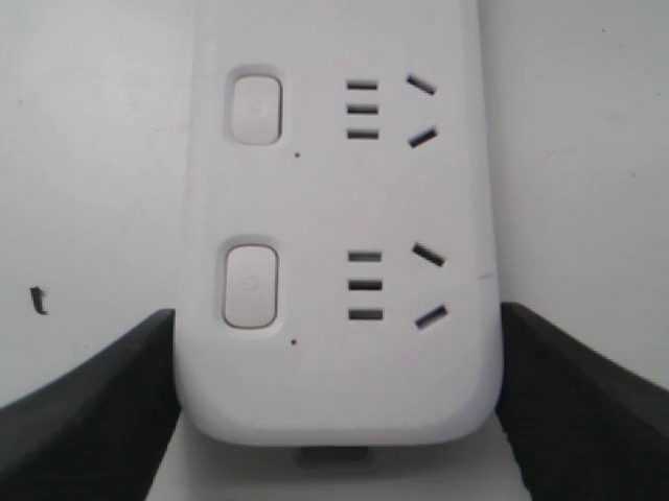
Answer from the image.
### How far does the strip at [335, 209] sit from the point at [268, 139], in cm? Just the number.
2

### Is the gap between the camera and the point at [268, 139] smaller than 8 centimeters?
Nope

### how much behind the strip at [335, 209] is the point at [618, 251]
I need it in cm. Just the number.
4

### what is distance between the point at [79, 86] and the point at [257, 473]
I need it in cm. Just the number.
11

